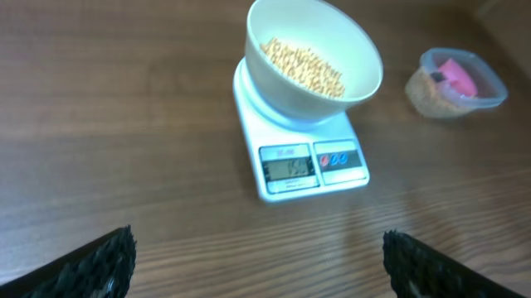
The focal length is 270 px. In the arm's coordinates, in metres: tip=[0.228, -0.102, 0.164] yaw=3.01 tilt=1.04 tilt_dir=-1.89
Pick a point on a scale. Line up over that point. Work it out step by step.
Scale: at (304, 152)
Spot straight below the gripper: (205, 285)
Offset right in the picture ≈ 0.098 m
Offset up in the picture ≈ 0.144 m
Picture right, in the arm's axes = (cos(yaw), sin(yaw)) = (cos(3.01), sin(3.01)) = (-0.991, 0.131)
Picture up, in the arm's axes = (-sin(yaw), cos(yaw)) = (-0.131, -0.991)
Move = offset right * picture right + offset up * picture up = 0.098 * (-0.991, 0.131) + 0.144 * (-0.131, -0.991) = (-0.116, -0.130) m
Target = tip + move = (0.228, -0.102) + (-0.116, -0.130) = (0.112, -0.232) m
Distance to move = sqrt((-0.116)^2 + (-0.130)^2) = 0.174 m
Lined up before the move (within 0.02 m)? 0.174 >= 0.02, so no
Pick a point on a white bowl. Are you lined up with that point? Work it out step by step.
White bowl: at (309, 24)
Spot straight below the gripper: (205, 285)
Offset right in the picture ≈ 0.091 m
Offset up in the picture ≈ 0.312 m
Picture right, in the arm's axes = (cos(yaw), sin(yaw)) = (cos(3.01), sin(3.01)) = (-0.991, 0.131)
Picture up, in the arm's axes = (-sin(yaw), cos(yaw)) = (-0.131, -0.991)
Move = offset right * picture right + offset up * picture up = 0.091 * (-0.991, 0.131) + 0.312 * (-0.131, -0.991) = (-0.131, -0.297) m
Target = tip + move = (0.228, -0.102) + (-0.131, -0.297) = (0.097, -0.399) m
Distance to move = sqrt((-0.131)^2 + (-0.297)^2) = 0.325 m
Lined up (within 0.02 m)? 0.325 >= 0.02, so no
